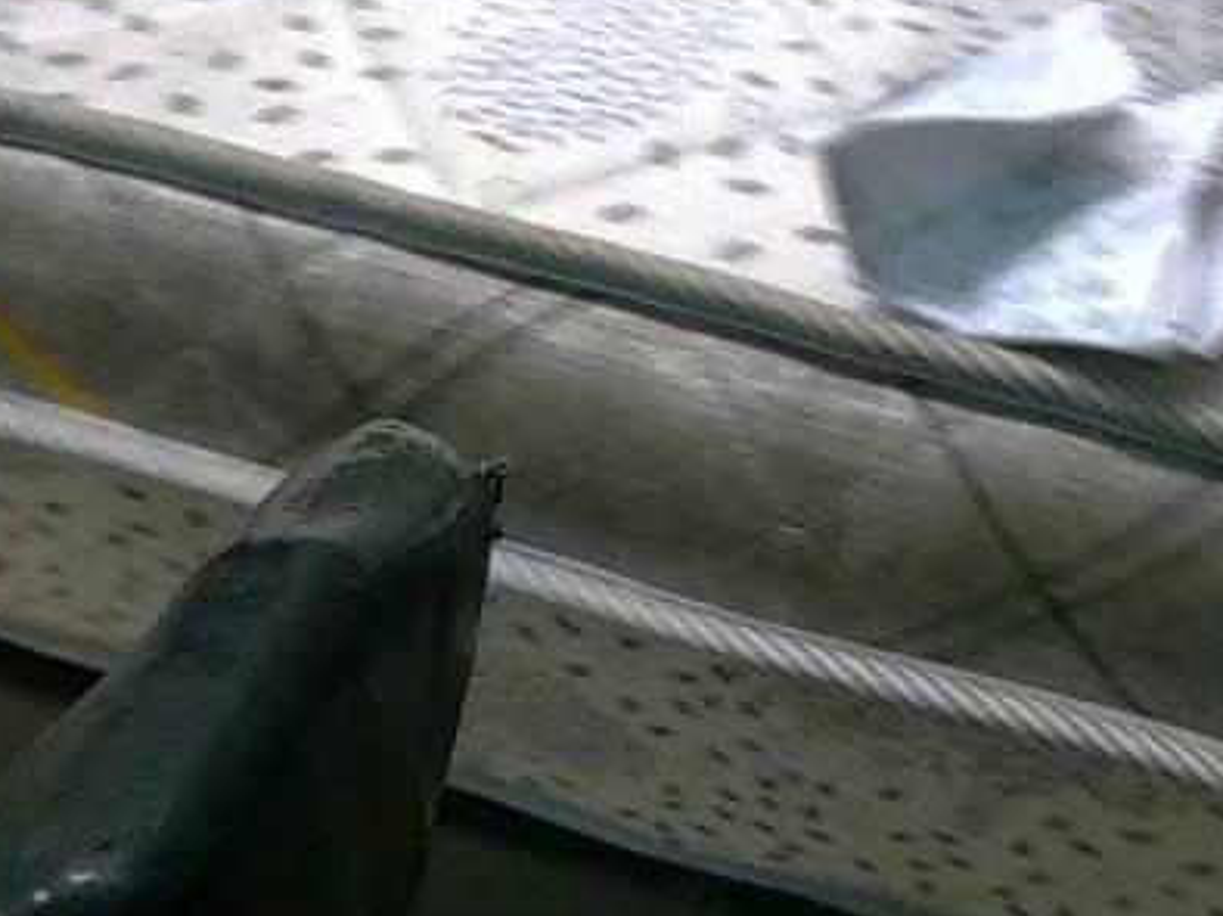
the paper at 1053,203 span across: 0.077 m
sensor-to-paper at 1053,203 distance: 0.247 m
